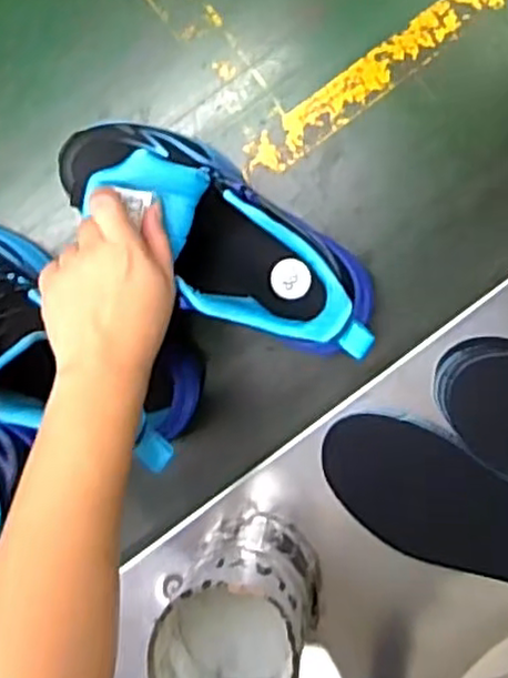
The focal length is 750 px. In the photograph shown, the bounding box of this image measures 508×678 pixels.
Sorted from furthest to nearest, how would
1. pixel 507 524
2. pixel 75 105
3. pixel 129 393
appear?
pixel 75 105, pixel 507 524, pixel 129 393

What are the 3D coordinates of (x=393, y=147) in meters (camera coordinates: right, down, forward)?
(0.104, -0.143, 0.537)

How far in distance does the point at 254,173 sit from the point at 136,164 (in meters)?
0.123

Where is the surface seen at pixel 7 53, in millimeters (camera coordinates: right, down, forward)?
(-191, -220, 562)

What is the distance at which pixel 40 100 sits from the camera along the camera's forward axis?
56.3cm

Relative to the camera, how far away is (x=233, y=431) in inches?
22.17

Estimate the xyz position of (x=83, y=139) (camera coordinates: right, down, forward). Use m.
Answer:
(-0.117, -0.138, 0.507)

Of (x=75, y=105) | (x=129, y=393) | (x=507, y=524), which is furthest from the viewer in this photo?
(x=75, y=105)

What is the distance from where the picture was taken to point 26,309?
0.470 meters

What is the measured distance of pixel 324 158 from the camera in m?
0.541

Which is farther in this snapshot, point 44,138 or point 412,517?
point 44,138

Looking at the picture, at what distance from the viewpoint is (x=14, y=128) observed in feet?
1.861

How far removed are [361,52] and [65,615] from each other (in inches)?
16.04

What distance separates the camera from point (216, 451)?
0.566 metres

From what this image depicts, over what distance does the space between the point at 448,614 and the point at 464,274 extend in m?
0.247

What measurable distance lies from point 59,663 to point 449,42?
1.485ft

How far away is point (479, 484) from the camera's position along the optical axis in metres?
0.511

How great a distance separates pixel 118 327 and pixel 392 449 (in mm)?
205

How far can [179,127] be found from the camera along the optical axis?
551 mm

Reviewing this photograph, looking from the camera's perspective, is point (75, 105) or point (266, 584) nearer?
point (266, 584)

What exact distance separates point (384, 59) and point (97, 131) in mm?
216

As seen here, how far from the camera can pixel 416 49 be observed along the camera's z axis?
0.525m
